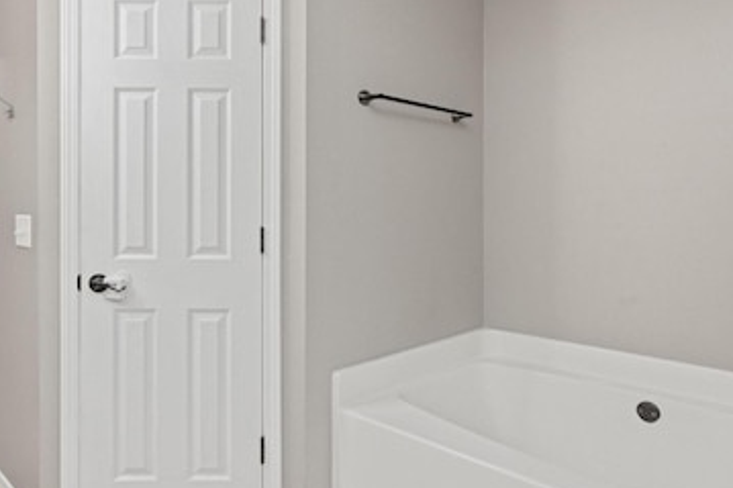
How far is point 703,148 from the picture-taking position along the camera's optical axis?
2.36m

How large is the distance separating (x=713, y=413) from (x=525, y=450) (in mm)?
738

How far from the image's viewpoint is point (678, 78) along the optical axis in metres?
2.40

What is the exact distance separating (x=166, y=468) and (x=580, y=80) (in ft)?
7.24

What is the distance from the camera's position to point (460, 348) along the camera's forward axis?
2.85 m

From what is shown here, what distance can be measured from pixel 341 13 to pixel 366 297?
1050 mm

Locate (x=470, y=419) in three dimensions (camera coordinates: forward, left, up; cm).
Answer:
(273, -43, -73)

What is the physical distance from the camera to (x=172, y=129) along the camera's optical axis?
2.09 metres

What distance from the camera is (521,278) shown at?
291 cm

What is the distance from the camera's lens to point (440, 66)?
271cm

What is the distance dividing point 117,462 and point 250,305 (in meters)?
0.70

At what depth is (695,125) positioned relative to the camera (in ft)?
7.79

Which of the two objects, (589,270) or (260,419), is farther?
(589,270)

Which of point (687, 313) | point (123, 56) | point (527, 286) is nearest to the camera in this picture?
point (123, 56)

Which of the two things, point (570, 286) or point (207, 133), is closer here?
point (207, 133)

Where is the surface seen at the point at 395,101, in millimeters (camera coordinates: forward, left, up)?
(2390, -107, 549)

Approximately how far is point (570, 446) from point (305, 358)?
3.83ft

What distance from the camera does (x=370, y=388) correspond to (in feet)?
7.89

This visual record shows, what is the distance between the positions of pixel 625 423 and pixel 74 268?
81.3 inches

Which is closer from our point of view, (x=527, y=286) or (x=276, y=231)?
(x=276, y=231)

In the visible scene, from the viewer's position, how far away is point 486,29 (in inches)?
116

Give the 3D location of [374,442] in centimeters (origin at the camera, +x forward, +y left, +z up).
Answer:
(218, -2, -66)

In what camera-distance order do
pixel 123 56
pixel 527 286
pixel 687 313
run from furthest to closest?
pixel 527 286 → pixel 687 313 → pixel 123 56
